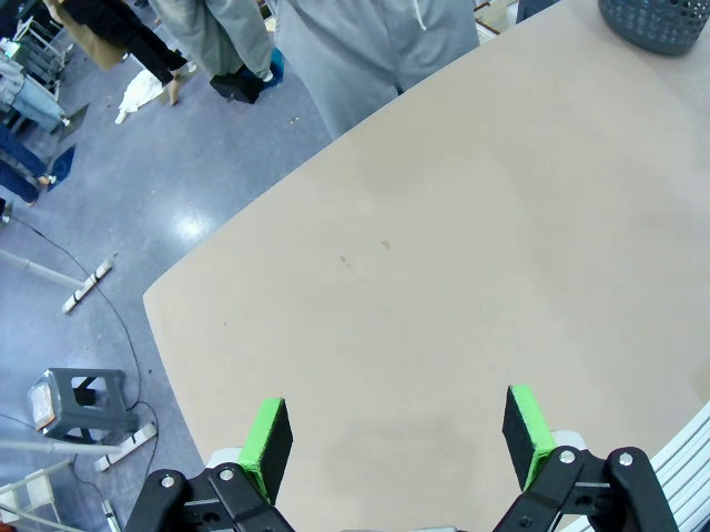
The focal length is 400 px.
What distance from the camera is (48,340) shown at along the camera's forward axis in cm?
197.2

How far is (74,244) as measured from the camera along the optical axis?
83.14 inches

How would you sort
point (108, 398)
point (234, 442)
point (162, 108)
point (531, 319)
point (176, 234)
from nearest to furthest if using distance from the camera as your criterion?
point (531, 319) < point (234, 442) < point (108, 398) < point (176, 234) < point (162, 108)

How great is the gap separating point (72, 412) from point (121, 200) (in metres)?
1.281

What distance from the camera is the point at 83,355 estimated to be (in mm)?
1816

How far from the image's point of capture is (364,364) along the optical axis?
1.511ft

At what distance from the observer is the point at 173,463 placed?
1.456 metres

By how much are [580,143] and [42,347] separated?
282.5cm

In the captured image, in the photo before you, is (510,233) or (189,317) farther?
(189,317)

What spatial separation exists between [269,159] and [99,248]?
1.179 metres

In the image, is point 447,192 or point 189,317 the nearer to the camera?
point 447,192

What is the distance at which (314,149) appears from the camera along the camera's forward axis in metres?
1.698

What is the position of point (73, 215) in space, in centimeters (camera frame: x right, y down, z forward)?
(-186.9, -37.2, 221.3)

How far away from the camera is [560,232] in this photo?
0.430 meters

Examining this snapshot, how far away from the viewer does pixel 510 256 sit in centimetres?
44.2

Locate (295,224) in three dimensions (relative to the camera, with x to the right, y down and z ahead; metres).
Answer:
(-0.079, -0.064, 0.547)

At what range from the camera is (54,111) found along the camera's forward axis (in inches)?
100.71

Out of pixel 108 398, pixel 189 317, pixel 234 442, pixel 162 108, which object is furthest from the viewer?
pixel 162 108

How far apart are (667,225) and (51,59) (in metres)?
5.084

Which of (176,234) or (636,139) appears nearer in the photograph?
(636,139)

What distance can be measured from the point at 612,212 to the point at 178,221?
1849 mm

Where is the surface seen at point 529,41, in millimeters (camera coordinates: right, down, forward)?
(281, -364, 519)

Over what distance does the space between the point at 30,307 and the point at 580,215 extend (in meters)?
3.075
